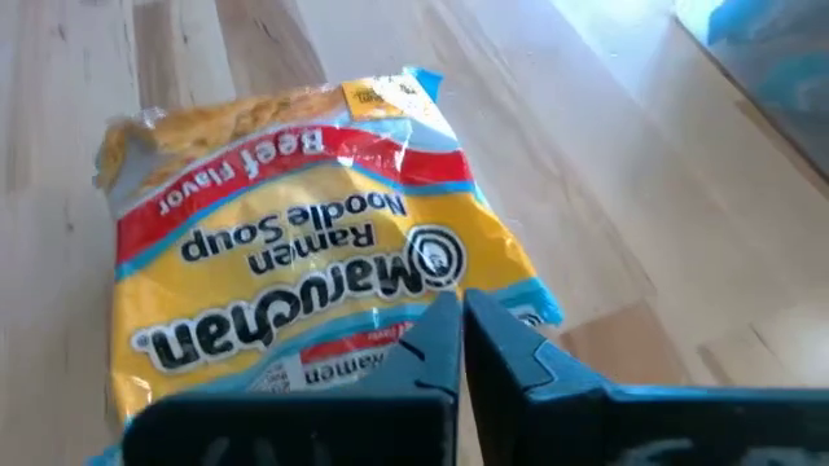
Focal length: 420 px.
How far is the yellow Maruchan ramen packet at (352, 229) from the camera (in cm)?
11.7
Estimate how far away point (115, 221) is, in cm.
11.7
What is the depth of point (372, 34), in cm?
22.2
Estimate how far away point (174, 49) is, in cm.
21.7
